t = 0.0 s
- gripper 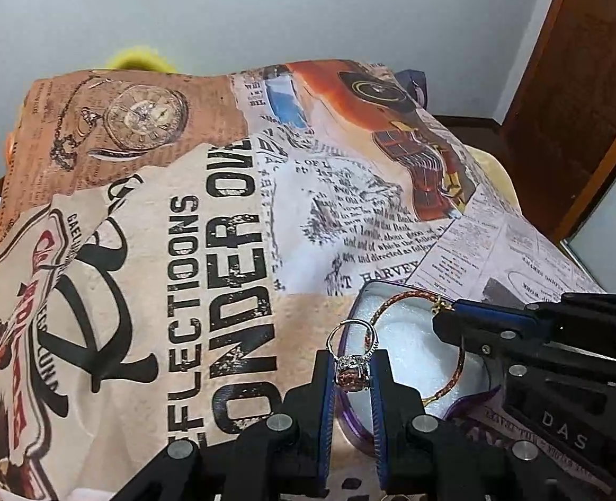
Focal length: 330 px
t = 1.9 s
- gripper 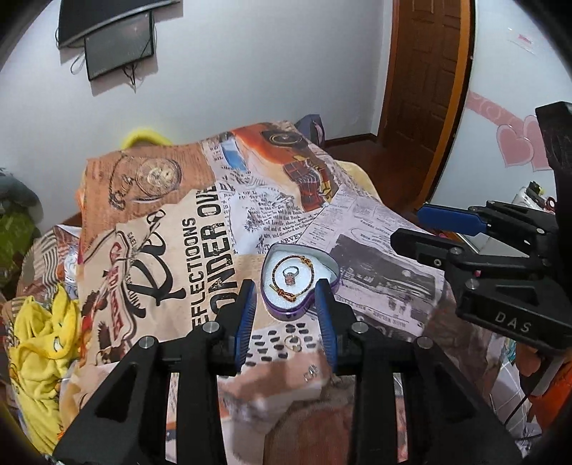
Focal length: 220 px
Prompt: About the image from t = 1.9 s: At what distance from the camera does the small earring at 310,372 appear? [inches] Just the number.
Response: 7.7

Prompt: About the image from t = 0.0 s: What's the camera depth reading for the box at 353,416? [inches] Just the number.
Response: 5.5

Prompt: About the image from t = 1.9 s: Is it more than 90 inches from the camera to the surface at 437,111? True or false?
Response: False.

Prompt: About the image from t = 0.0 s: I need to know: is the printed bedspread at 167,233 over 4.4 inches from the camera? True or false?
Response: True.

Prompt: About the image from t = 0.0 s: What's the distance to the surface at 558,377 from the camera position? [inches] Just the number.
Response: 3.2

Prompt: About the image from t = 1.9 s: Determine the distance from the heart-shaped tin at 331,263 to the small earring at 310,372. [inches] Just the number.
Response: 5.4

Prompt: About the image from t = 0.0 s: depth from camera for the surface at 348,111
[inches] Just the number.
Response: 20.2

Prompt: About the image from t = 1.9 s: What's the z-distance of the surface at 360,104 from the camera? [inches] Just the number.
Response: 68.4

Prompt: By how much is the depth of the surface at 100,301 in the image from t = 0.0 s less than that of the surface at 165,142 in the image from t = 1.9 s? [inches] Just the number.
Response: 37.2

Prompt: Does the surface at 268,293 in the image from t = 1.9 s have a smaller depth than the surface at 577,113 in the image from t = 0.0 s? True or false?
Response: True.

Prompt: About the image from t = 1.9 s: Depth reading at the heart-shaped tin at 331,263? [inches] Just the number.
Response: 10.7

